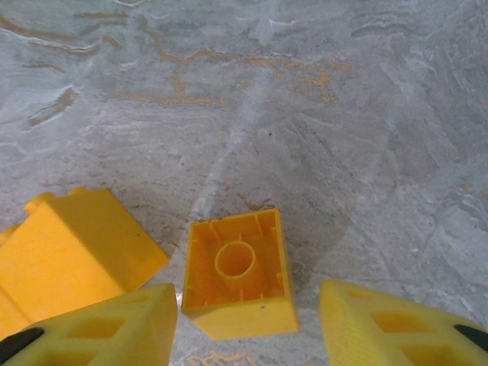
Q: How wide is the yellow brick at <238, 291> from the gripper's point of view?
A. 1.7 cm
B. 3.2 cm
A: B
